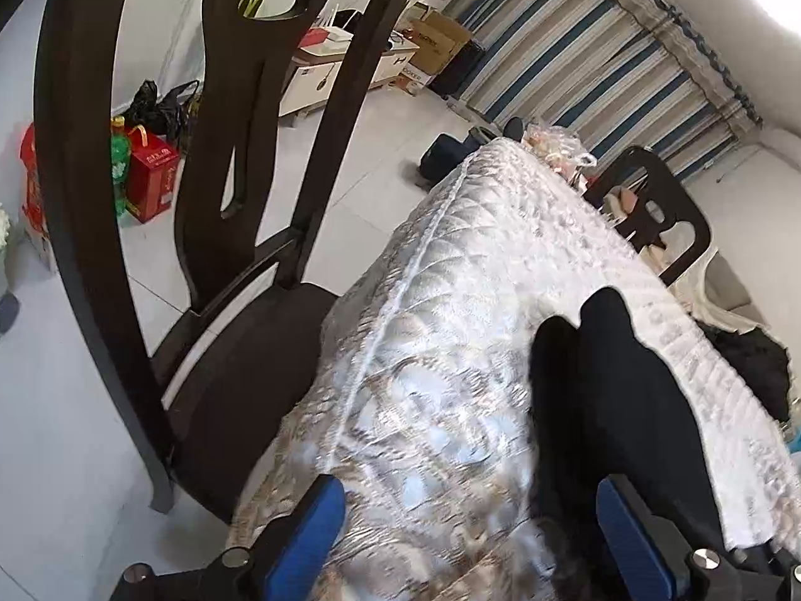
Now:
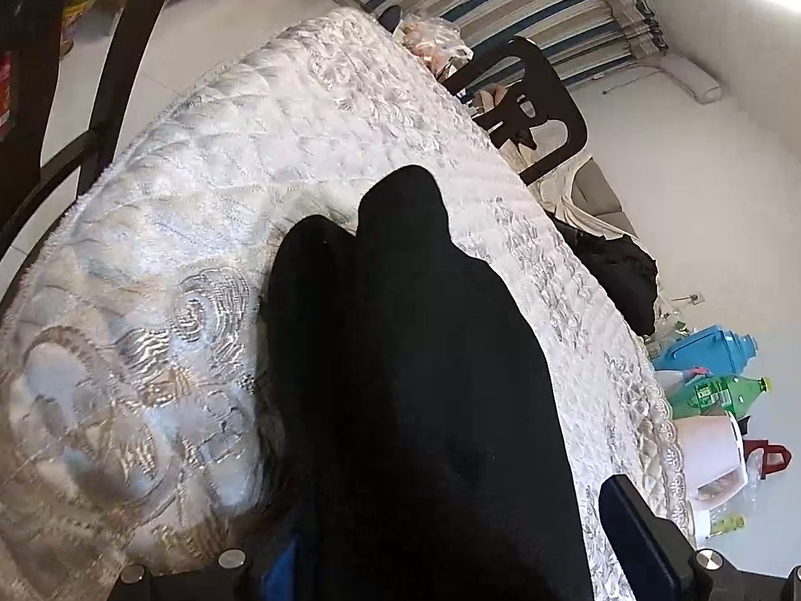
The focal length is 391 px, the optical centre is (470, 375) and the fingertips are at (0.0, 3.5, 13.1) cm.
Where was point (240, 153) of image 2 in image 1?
[496, 271]
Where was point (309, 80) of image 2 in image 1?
[513, 213]
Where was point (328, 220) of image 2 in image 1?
[563, 320]
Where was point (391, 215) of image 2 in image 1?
[597, 318]
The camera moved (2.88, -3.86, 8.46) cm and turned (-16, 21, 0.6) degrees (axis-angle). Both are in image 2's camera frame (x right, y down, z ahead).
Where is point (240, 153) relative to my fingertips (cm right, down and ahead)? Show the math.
Match in image 1: (496, 271)
Lens distortion: too large to triangulate
Estimated depth ≈ 12.4 cm
Right of the camera ≈ -9.7 cm
Down from the camera ≈ -9.4 cm
Offset = (right, down, depth) - fingertips = (-9.7, -9.4, 12.4) - (0.0, 3.5, 13.1) = (-9.7, -12.9, -0.7) cm
Between the fingers? no
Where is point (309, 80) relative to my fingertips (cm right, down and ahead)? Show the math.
Match in image 1: (513, 213)
Lens distortion: too large to triangulate
Estimated depth ≈ 17.7 cm
Right of the camera ≈ -10.1 cm
Down from the camera ≈ -18.5 cm
Offset = (right, down, depth) - fingertips = (-10.1, -18.5, 17.7) - (0.0, 3.5, 13.1) = (-10.1, -22.0, 4.6) cm
Between the fingers? no
